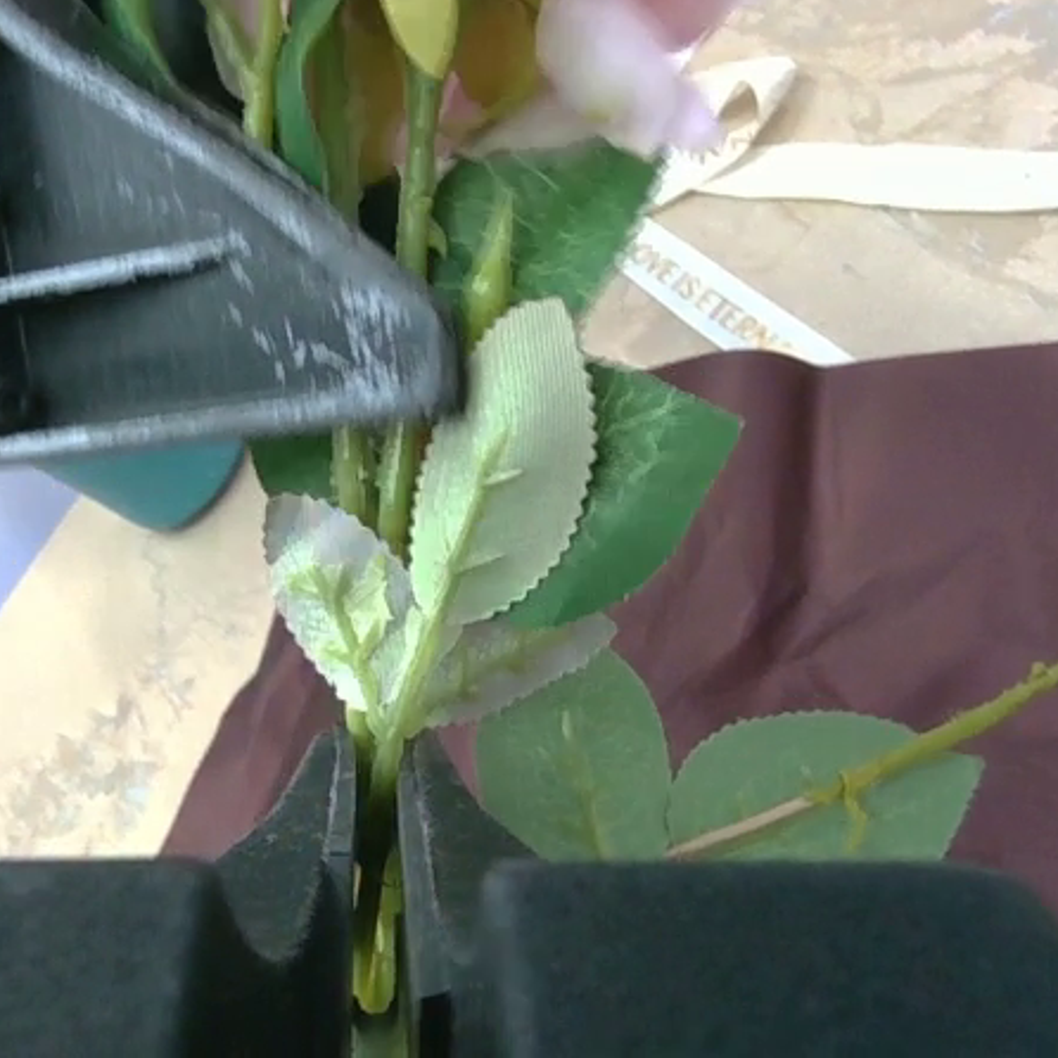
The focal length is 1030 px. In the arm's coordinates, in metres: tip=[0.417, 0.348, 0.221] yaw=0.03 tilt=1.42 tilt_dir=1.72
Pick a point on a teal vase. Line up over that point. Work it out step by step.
Teal vase: pixel (157, 487)
Going straight down, the gripper lands at: (853, 985)
Offset right in the picture ~ -0.280 m
Offset up in the picture ~ 0.280 m
Picture right, in the arm's axes = (cos(yaw), sin(yaw)) = (cos(0.03), sin(0.03)) = (1.000, 0.030)
Picture up, in the arm's axes = (-sin(yaw), cos(yaw)) = (-0.030, 1.000)
Move = offset right * picture right + offset up * picture up = -0.280 * (1.000, 0.030) + 0.280 * (-0.030, 1.000) = (-0.288, 0.272) m
New position = tip + move = (0.417, 0.348) + (-0.288, 0.272) = (0.129, 0.620) m
Distance to move = sqrt((-0.288)**2 + 0.272**2) = 0.396 m
Lined up to begin with (within 0.02 m)? 0.396 >= 0.02, so no
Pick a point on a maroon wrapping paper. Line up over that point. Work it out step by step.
Maroon wrapping paper: pixel (973, 499)
Going straight down, the gripper lands at: (853, 985)
Offset right in the picture ~ 0.073 m
Offset up in the picture ~ 0.122 m
Picture right, in the arm's axes = (cos(yaw), sin(yaw)) = (cos(0.03), sin(0.03)) = (1.000, 0.030)
Picture up, in the arm's axes = (-sin(yaw), cos(yaw)) = (-0.030, 1.000)
Move = offset right * picture right + offset up * picture up = 0.073 * (1.000, 0.030) + 0.122 * (-0.030, 1.000) = (0.069, 0.124) m
New position = tip + move = (0.417, 0.348) + (0.069, 0.124) = (0.486, 0.472) m
Distance to move = sqrt(0.069**2 + 0.124**2) = 0.142 m
Lined up to begin with (within 0.02 m)? 0.142 >= 0.02, so no
